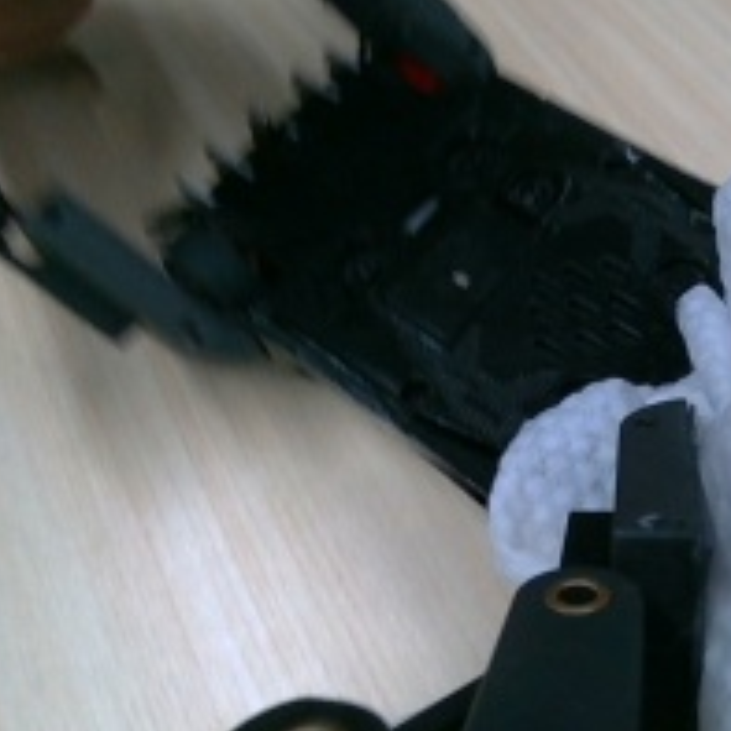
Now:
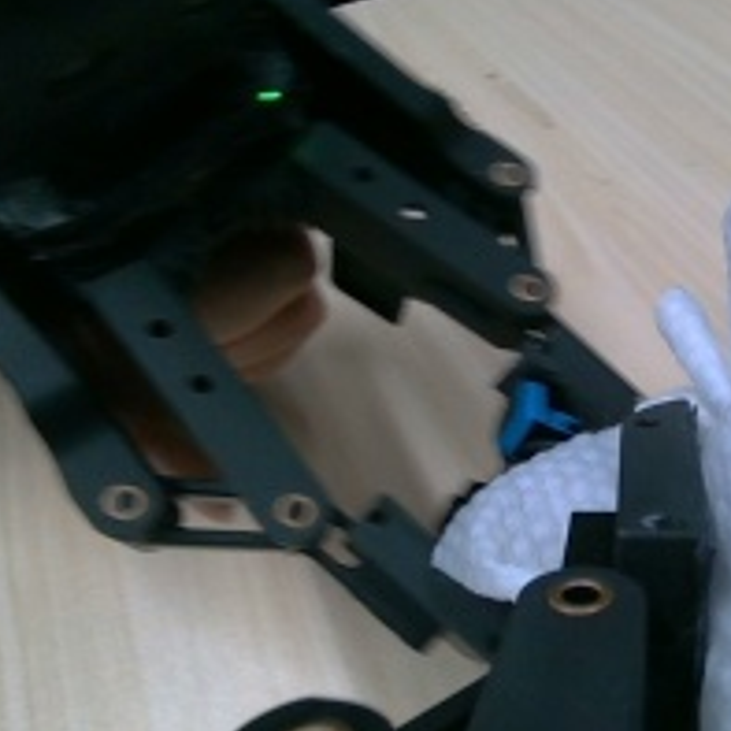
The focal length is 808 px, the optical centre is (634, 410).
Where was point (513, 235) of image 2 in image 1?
moved
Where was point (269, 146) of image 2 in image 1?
out of view
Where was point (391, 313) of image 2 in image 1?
moved
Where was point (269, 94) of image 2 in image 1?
out of view
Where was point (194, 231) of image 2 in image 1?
out of view
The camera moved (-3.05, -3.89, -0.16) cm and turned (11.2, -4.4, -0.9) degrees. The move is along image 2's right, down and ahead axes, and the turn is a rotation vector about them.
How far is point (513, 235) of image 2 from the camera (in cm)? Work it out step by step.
In image 1: it moved, so can't triangulate
Estimated depth ≈ 15.4 cm
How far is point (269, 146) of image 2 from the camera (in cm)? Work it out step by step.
In image 1: out of view, so can't triangulate
Estimated depth ≈ 13.2 cm
